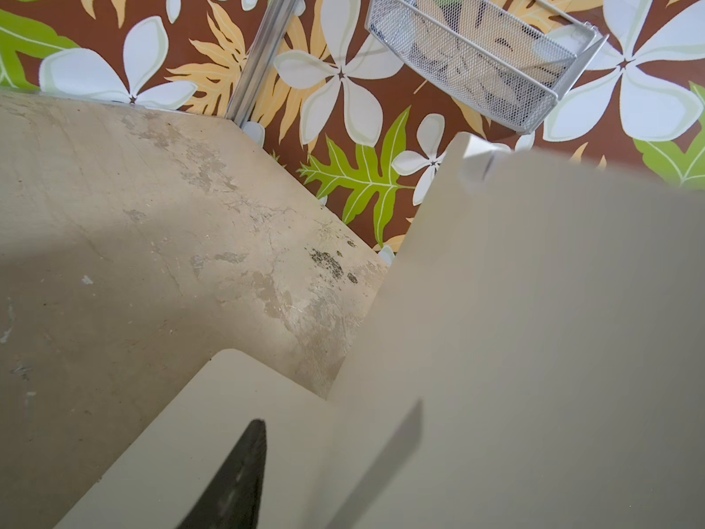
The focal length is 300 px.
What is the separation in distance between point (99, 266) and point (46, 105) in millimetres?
219

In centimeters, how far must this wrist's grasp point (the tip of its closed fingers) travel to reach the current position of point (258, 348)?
17.7

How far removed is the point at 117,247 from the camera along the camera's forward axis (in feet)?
0.762

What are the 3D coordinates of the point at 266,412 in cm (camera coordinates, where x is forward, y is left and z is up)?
(17.6, 5.2, -8.4)

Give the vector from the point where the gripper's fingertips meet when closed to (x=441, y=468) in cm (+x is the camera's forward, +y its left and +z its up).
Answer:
(0.9, -3.7, -1.6)

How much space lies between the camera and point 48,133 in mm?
266

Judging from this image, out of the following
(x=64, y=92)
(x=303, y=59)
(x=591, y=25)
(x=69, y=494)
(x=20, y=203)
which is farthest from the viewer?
(x=303, y=59)

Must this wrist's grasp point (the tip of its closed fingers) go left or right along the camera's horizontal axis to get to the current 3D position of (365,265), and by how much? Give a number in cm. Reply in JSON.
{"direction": "right", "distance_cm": 2.8}

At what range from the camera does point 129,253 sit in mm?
236

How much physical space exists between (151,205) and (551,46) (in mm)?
572

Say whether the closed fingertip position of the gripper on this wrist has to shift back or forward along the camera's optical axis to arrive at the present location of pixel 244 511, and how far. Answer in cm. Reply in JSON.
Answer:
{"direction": "back", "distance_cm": 2.4}

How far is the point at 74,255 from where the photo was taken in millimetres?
206

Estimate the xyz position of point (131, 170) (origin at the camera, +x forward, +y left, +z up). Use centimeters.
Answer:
(30.3, 24.1, 9.6)

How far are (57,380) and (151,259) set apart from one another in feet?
0.367

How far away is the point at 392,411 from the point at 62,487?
163 millimetres

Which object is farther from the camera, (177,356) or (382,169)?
(382,169)

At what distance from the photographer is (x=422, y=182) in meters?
0.569

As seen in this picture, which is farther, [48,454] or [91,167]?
[91,167]

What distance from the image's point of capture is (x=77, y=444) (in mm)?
144

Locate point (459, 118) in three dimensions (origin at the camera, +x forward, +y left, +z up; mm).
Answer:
(515, -179, 232)

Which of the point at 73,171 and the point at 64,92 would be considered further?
the point at 64,92

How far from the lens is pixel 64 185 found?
23.9 cm

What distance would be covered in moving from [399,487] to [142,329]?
20.3 centimetres

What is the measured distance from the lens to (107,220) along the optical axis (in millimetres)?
243

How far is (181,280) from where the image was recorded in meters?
0.251

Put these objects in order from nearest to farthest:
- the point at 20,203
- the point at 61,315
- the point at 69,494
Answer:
the point at 69,494, the point at 61,315, the point at 20,203

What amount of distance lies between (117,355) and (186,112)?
49.2 centimetres
